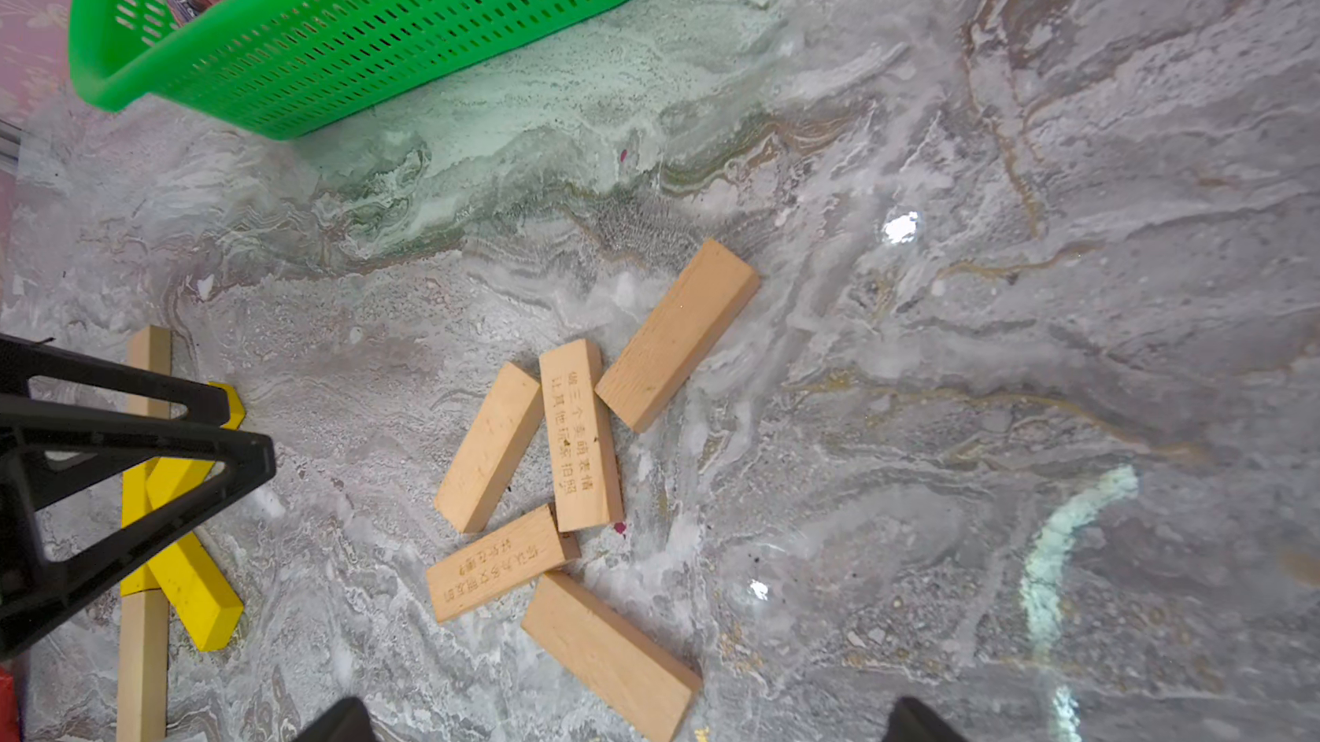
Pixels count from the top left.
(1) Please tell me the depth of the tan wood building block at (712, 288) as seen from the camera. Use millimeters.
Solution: about 206 mm
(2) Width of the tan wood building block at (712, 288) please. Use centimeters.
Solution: about 2.7 cm
